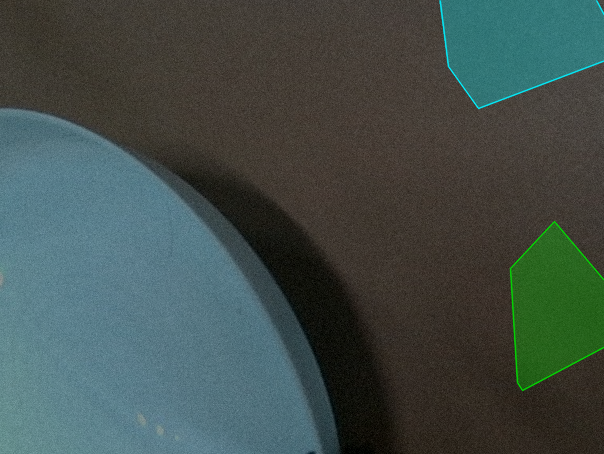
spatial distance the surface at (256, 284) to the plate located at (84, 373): 9.0 cm
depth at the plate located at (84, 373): 19.9 cm
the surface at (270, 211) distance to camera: 17.3 cm
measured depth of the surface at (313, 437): 13.6 cm
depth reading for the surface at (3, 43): 25.9 cm
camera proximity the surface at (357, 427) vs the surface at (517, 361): the surface at (517, 361)
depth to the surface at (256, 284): 13.9 cm
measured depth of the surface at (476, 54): 13.5 cm
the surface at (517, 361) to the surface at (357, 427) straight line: 4.8 cm
